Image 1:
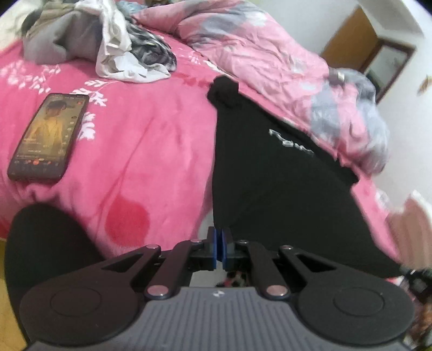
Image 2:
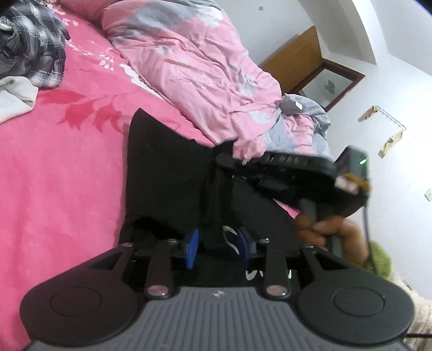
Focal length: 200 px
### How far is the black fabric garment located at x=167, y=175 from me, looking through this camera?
22.7 centimetres

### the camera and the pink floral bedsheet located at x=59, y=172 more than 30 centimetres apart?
no

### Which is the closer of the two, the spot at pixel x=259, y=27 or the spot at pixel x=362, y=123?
the spot at pixel x=362, y=123

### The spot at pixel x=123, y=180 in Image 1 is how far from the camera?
18.7 centimetres

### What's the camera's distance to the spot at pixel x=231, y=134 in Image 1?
35.8 centimetres

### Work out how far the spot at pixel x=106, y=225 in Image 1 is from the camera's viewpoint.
15.9 centimetres

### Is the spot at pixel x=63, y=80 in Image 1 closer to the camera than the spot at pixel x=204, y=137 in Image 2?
yes

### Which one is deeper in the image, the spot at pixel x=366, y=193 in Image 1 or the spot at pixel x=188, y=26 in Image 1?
the spot at pixel x=188, y=26 in Image 1

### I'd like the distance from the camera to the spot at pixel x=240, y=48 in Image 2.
66.7 centimetres

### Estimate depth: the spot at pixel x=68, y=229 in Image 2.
10.6 centimetres

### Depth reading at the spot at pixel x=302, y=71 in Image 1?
79.7 centimetres

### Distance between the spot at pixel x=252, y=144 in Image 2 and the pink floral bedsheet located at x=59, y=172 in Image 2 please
47.2 centimetres

